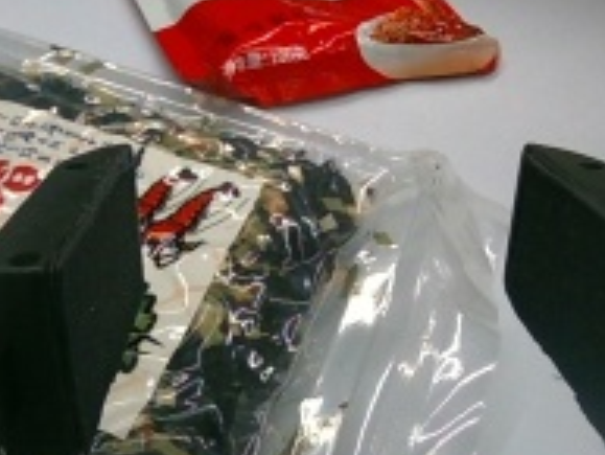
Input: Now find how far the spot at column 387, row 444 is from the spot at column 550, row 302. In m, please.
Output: 0.080 m.
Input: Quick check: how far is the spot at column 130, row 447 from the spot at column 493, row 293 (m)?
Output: 0.124 m.
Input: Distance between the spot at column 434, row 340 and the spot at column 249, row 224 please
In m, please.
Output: 0.067 m.
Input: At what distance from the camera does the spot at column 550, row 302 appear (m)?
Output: 0.102 m.
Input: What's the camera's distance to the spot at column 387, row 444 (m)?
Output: 0.168 m.
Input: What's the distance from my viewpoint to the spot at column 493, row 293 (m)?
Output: 0.222 m.
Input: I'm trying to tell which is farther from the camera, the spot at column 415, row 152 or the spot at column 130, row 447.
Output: The spot at column 415, row 152.
